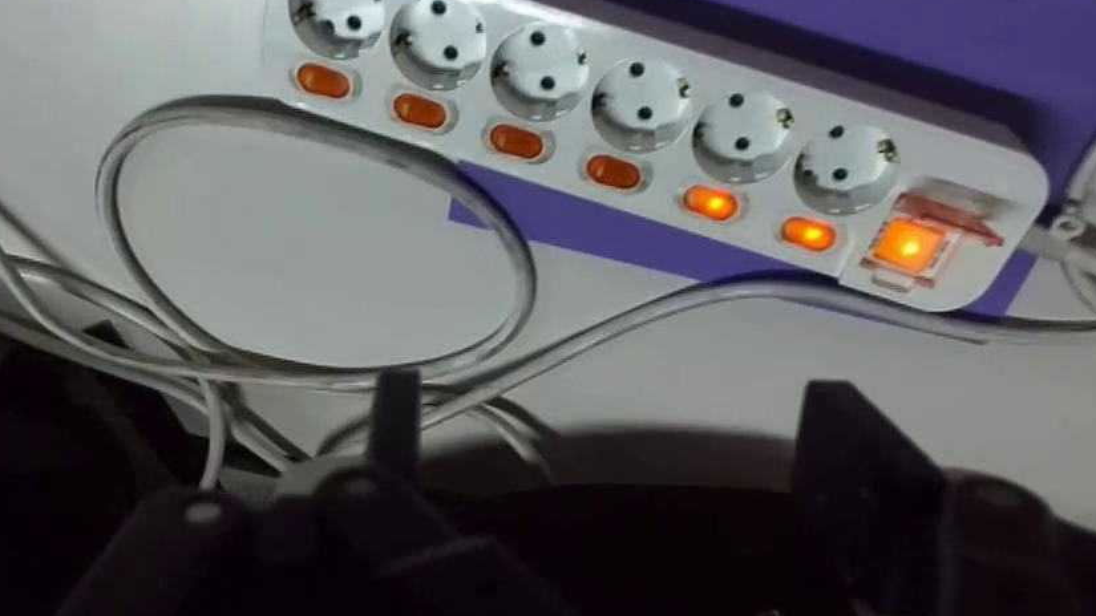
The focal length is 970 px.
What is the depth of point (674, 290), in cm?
47.1
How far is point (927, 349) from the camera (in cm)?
46.4
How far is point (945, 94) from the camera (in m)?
0.40
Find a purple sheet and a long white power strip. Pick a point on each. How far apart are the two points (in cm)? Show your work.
Purple sheet: at (1026, 44), depth ≈ 38.5 cm
Long white power strip: at (726, 141), depth ≈ 40.2 cm
Gap in the image plane ≈ 11.8 cm
Depth gap = 40.2 - 38.5 = 1.7 cm
Straight-line distance = √(gap in the image plane² + depth gap²) = √(11.8² + 1.7²) = 11.9 cm
